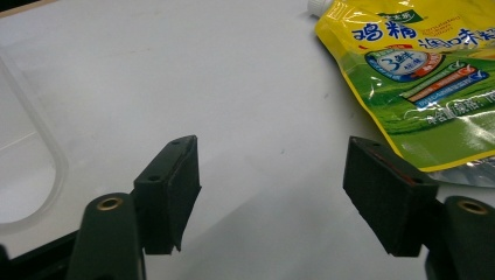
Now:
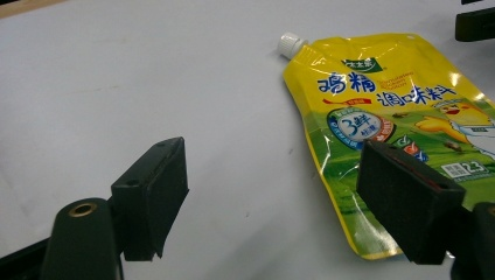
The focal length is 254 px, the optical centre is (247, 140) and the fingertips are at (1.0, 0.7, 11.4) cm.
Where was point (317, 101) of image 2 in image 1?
[353, 47]
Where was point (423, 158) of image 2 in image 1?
[482, 75]
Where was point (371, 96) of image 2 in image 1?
[412, 42]
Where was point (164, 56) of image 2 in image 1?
[194, 23]
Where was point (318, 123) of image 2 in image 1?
[355, 60]
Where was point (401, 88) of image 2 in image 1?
[446, 33]
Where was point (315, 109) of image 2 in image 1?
[352, 50]
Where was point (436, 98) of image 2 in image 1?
[489, 38]
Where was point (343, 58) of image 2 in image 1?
[379, 12]
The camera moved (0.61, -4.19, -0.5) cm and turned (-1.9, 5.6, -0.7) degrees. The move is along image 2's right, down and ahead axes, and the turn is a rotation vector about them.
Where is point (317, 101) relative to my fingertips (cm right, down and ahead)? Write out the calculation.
Same point in image 1: (353, 47)
Lens distortion: small
Without the rotation = (353, 47) rotated by (1.9, -5.6, 0.7) degrees = (327, 42)
Parallax in y = 42 - 101 = -59 px
Pixels from centre = 42 - 140 = -98 px
Depth = (focal length · move down - pixels from centre · move ahead) / parallax = (254 · (-4.19) - (-98) · (-0.5)) / (-59) = (-1064.26 - 49) / (-59) = -1113.26 / (-59) = 18.9 cm
Right of the camera = (x - centre x) · depth / focal length = (317 - 247) · 18.9 / 254 = 5.2 cm
Down from the camera = (y - centre y) · depth / focal length = (101 - 140) · 18.9 / 254 = -2.9 cm
From the fingertips = (right, down, depth) - fingertips = (5.2, -2.9, 18.9) - (1.0, 0.7, 11.4) = (4.2, -3.6, 7.5) cm
Would the fingertips close on that exact spot? no
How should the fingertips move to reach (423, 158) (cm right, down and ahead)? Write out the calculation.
Same point in image 1: (482, 75)
Lens distortion: small
Without the rotation = (482, 75) rotated by (1.9, -5.6, 0.7) degrees = (442, 74)
Parallax in y = 74 - 158 = -84 px
Pixels from centre = 74 - 140 = -66 px
Depth = (focal length · move down - pixels from centre · move ahead) / parallax = (254 · (-4.19) - (-66) · (-0.5)) / (-84) = (-1064.26 - 33) / (-84) = -1097.26 / (-84) = 13.1 cm
Right of the camera = (x - centre x) · depth / focal length = (423 - 247) · 13.1 / 254 = 9.1 cm
Down from the camera = (y - centre y) · depth / focal length = (158 - 140) · 13.1 / 254 = 0.9 cm
From the fingertips = (right, down, depth) - fingertips = (9.1, 0.9, 13.1) - (1.0, 0.7, 11.4) = (8.1, 0.2, 1.7) cm
Would the fingertips close on that exact spot? no
